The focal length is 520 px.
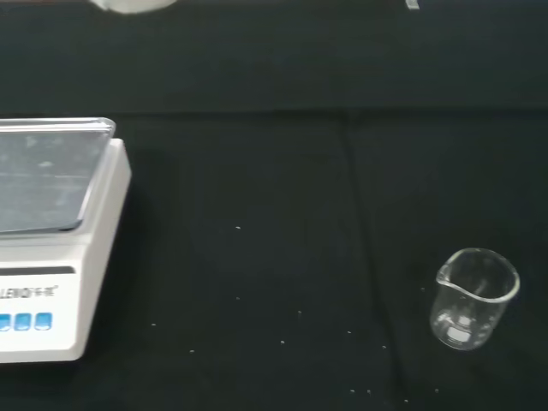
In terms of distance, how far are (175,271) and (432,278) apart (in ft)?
0.800

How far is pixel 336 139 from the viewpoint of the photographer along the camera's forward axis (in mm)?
642

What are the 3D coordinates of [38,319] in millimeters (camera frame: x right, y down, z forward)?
(-186, 89, 413)

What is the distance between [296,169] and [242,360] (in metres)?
0.244

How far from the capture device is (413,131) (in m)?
0.656

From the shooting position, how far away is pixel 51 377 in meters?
0.423

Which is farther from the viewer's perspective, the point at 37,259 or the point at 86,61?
the point at 86,61

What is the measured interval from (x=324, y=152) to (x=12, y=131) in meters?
0.335

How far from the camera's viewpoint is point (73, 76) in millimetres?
727

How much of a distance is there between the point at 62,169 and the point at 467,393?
0.399 m

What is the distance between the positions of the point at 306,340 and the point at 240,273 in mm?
92

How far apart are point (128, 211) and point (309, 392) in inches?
10.51

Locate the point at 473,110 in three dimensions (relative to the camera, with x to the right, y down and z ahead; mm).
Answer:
(257, -126, 690)

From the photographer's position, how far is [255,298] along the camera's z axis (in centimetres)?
47.8

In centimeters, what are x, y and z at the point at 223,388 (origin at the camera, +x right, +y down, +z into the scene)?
(-4.2, 14.5, 41.9)

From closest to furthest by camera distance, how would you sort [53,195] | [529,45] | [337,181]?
[53,195]
[337,181]
[529,45]

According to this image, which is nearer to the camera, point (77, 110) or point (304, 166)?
point (304, 166)

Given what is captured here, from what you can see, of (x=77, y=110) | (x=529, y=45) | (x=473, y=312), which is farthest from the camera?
(x=529, y=45)

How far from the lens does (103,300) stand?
474mm

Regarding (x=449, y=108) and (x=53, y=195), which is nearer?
(x=53, y=195)

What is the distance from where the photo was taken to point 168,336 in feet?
1.475

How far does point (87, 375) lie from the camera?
0.424m

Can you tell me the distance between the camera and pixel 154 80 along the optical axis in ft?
2.382
